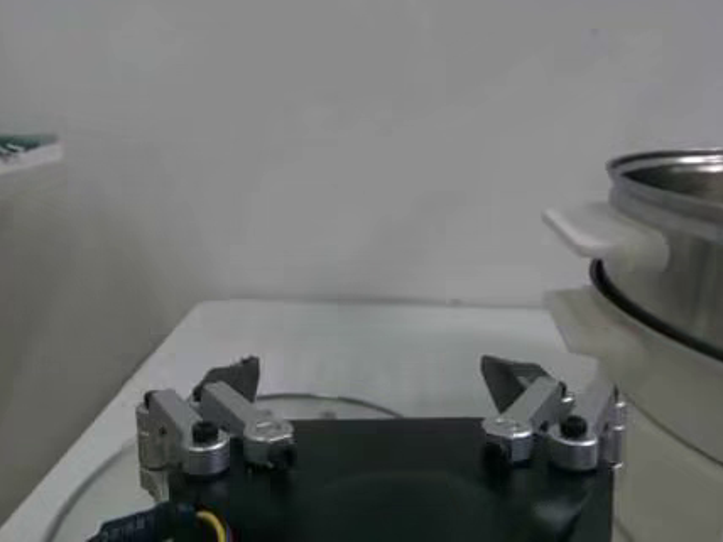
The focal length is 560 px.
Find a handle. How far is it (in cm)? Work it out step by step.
Location: (602, 233)
Edges: (542, 215), (668, 249)
Apparent size = sqrt((668 - 542)^2 + (249 - 215)^2) = 131 px
True size: about 7.6 cm
Distance from the camera = focal length * true size / apparent size = 560 * 7.6 / 131 = 32.5 cm
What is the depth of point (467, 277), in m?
0.689
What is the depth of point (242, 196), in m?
0.691
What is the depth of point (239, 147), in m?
0.674
